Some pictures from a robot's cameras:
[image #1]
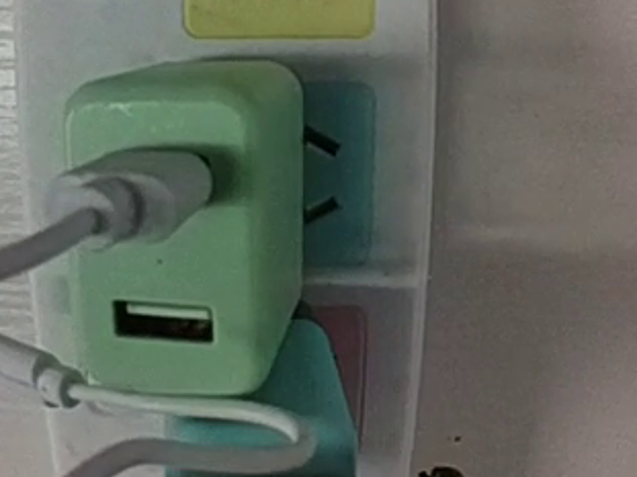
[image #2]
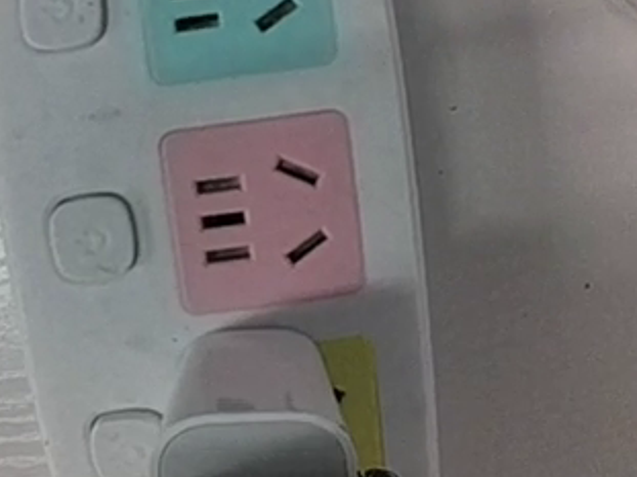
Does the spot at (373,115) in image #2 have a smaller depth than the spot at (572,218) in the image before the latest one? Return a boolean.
True
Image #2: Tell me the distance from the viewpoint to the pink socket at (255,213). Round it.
Approx. 12 centimetres.
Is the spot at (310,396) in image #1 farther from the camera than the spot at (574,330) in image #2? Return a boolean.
False
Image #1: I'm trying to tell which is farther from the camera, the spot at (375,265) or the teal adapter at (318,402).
The spot at (375,265).
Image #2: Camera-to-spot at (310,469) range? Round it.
Approx. 9 centimetres.
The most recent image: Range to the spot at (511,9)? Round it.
Approx. 14 centimetres.
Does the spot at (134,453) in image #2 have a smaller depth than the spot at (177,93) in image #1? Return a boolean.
False
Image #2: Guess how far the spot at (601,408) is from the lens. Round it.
Approx. 16 centimetres.
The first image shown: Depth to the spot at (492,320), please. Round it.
Approx. 17 centimetres.
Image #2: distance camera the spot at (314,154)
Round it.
Approx. 12 centimetres.
